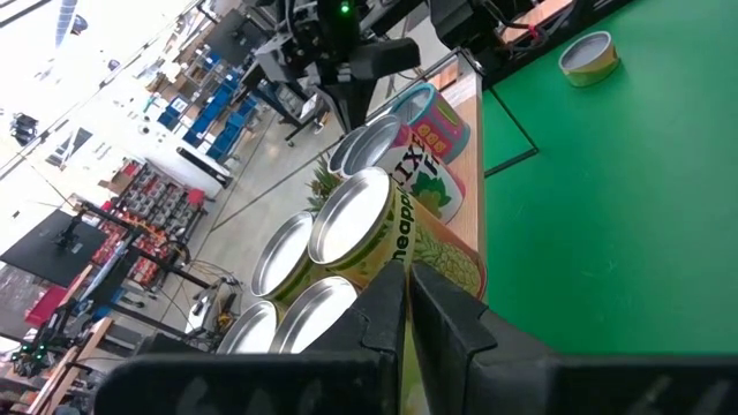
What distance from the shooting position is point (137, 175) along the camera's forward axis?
176.66 inches

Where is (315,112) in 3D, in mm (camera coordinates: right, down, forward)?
(-650, -1125, 4256)

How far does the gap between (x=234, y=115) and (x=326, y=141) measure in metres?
1.898

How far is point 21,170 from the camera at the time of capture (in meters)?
4.012

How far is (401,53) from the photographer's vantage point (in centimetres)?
33.0

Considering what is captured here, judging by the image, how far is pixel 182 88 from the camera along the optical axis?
4.594 metres

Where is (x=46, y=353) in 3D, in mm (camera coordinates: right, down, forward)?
(-2162, 944, 2454)

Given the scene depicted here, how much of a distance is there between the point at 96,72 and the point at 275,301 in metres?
5.258

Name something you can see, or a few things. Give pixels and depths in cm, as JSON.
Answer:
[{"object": "cans", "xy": [359, 219], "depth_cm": 21.2}]

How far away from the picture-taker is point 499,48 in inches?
24.58

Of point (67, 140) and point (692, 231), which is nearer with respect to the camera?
point (692, 231)

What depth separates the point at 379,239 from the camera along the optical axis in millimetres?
198

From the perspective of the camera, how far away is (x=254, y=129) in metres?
5.044

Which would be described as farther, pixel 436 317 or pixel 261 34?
pixel 261 34

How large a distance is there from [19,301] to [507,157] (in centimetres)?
447.7

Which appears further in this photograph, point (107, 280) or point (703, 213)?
point (107, 280)

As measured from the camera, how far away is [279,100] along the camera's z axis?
4.431 m

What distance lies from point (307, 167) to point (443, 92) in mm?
3322
